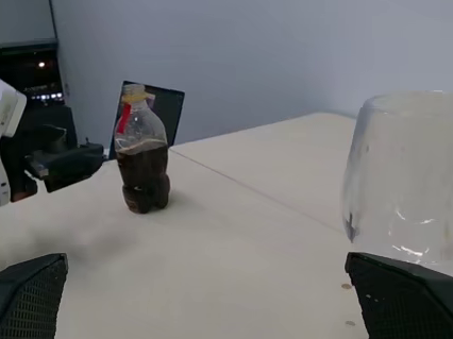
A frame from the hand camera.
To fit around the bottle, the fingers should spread 6.1 centimeters.
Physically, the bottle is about 15.0 centimeters in length.
